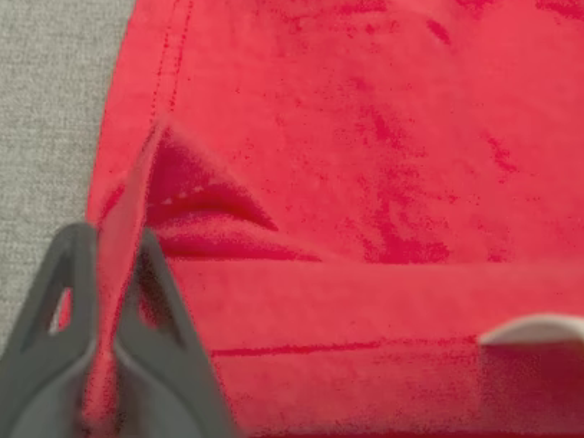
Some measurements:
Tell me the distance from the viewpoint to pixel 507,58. ~0.22 m.
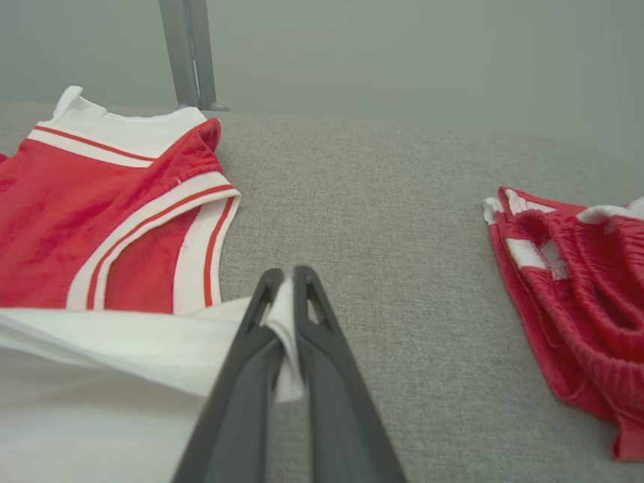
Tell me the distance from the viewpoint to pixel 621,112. ~0.68 m.
